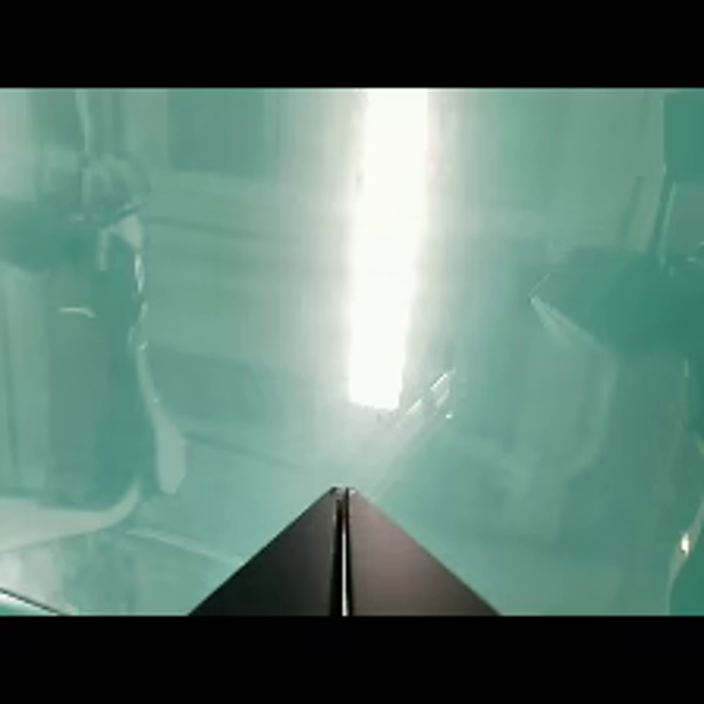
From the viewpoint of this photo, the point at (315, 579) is 12.0 cm away.
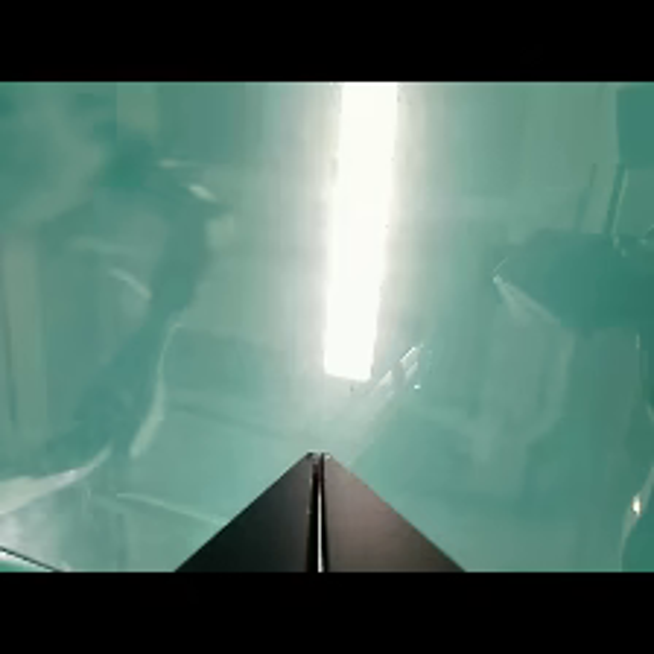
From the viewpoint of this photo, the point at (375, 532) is 11.9 cm away.
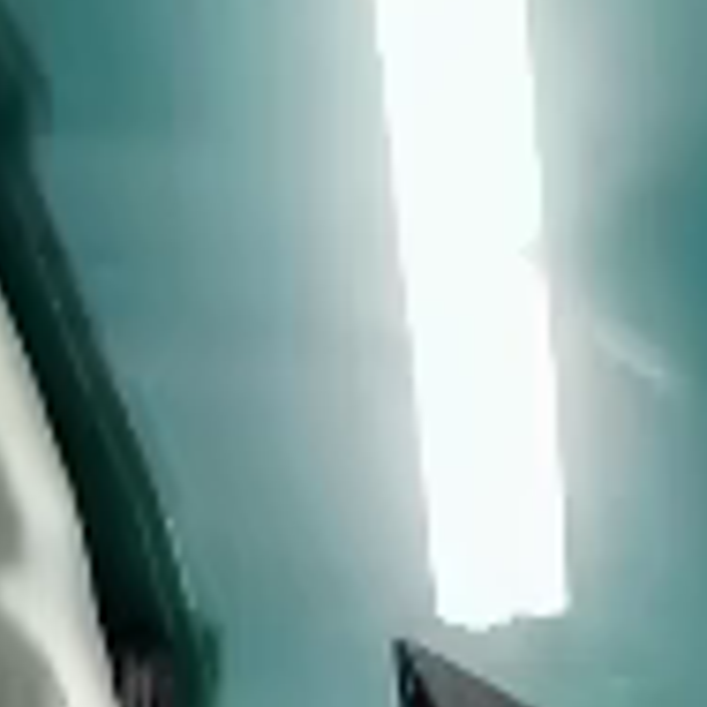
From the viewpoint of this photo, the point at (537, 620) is 24.5 cm away.
